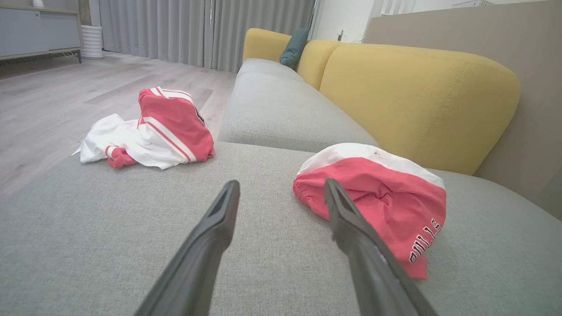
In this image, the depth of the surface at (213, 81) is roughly one hundred three inches.
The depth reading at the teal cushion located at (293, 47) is ninety inches.
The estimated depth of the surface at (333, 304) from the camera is eight inches.
